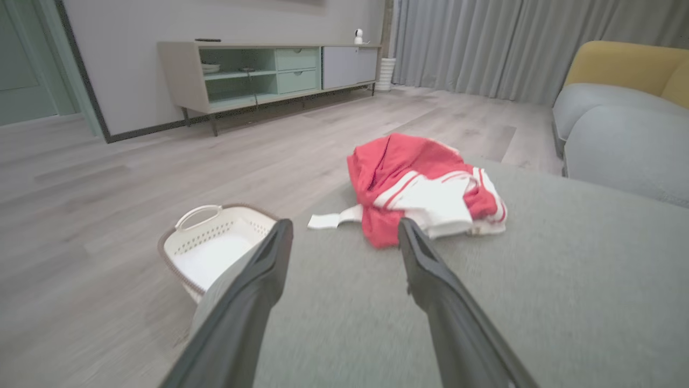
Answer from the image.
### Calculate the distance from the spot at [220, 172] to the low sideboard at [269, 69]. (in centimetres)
96.5 cm.

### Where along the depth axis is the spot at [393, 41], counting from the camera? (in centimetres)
325.7 cm.

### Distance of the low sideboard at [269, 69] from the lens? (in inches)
70.4 in.

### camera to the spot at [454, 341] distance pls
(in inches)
2.4 in.

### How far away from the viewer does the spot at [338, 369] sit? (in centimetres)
16.8 cm.

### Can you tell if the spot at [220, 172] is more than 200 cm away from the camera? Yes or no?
No.

